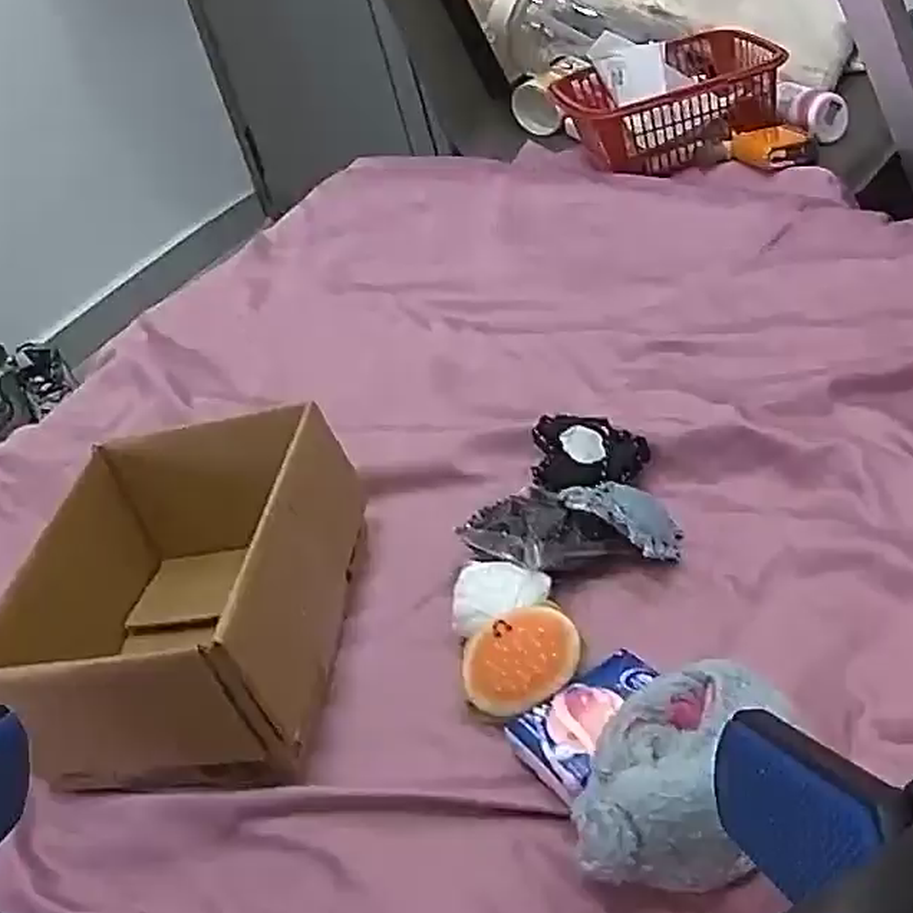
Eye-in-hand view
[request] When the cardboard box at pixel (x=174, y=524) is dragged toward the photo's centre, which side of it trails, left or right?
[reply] left
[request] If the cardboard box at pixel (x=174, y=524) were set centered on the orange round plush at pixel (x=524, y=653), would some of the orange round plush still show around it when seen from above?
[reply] no
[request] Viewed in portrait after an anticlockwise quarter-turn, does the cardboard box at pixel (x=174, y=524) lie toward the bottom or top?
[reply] bottom
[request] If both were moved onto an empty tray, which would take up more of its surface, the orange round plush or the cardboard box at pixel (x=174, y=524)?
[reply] the cardboard box
